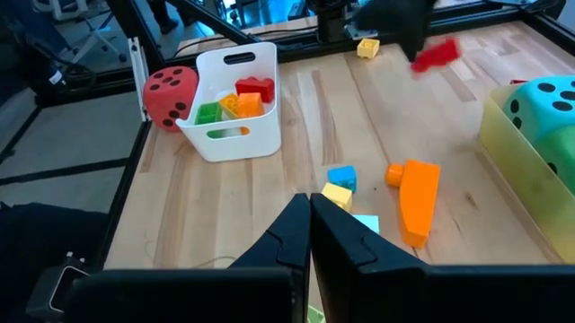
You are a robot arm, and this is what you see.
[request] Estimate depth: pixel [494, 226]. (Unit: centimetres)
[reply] approximately 31.2 centimetres
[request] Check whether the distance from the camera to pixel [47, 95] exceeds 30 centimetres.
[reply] yep
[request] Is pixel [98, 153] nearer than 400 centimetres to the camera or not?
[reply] yep
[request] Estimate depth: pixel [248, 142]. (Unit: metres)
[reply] approximately 0.407 metres
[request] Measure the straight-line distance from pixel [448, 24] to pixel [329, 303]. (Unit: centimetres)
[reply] approximately 64.4 centimetres
